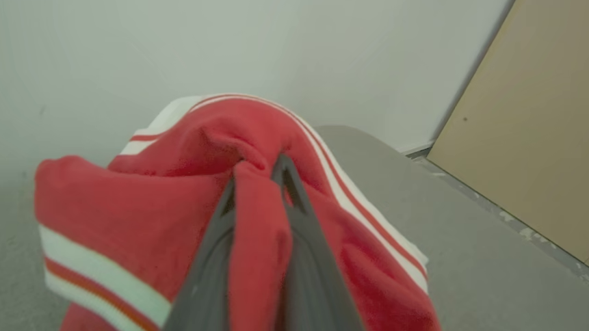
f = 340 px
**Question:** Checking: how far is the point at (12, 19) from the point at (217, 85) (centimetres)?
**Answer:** 28.7cm

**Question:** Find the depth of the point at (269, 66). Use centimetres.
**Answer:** 59.6cm

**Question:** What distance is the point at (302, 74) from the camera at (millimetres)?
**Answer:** 666mm

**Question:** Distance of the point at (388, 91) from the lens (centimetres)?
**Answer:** 93.7cm

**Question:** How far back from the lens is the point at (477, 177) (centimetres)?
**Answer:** 127.8cm

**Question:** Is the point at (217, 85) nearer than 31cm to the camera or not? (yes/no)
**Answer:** no

